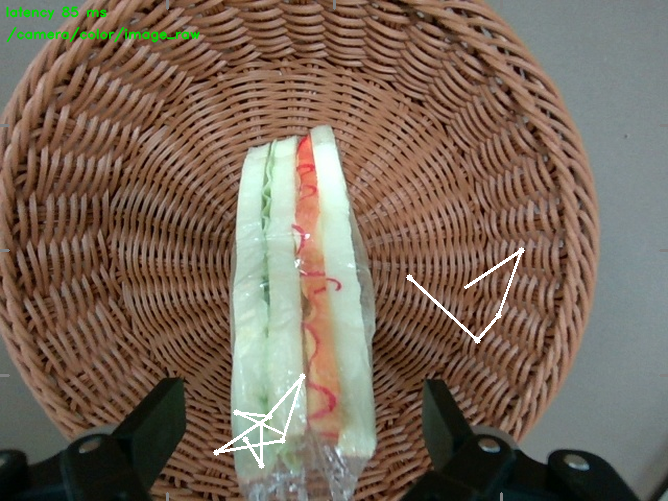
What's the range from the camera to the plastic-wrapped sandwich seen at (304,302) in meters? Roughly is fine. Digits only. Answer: 0.15
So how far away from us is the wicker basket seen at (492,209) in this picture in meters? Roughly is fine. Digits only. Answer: 0.22
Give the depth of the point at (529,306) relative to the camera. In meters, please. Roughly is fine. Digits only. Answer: 0.21
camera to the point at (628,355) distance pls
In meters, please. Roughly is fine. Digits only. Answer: 0.26
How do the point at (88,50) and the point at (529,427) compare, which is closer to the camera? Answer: point at (88,50)
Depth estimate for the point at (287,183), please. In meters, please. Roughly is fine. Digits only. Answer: 0.18
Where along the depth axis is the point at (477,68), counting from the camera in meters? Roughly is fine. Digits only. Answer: 0.18
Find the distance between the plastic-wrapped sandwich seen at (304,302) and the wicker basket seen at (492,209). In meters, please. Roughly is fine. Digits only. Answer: 0.13
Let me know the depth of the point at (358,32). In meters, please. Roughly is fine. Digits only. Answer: 0.19
